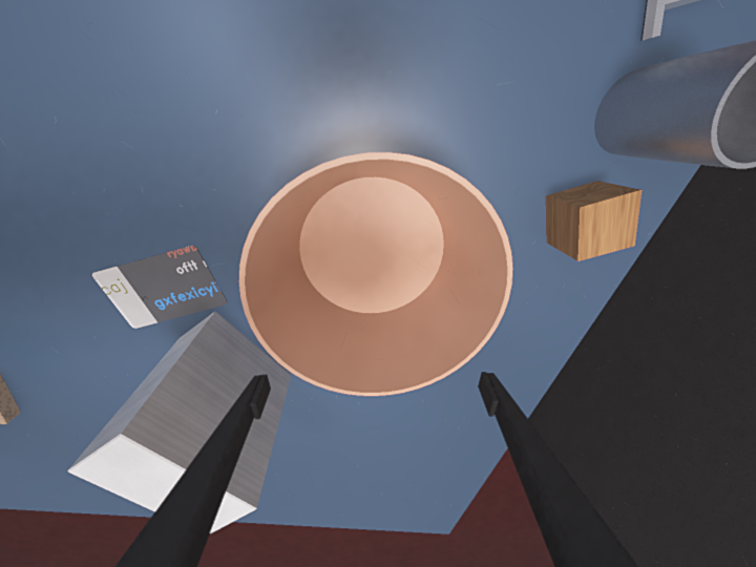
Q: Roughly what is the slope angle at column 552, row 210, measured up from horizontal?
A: 90°
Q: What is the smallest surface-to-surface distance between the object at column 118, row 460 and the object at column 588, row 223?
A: 25.8 cm
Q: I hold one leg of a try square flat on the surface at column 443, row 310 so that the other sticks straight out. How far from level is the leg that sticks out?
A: 14°
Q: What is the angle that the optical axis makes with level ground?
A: 63°
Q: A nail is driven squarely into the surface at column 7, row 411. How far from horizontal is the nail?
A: 0°
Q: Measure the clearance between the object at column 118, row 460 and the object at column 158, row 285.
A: 0.3 cm
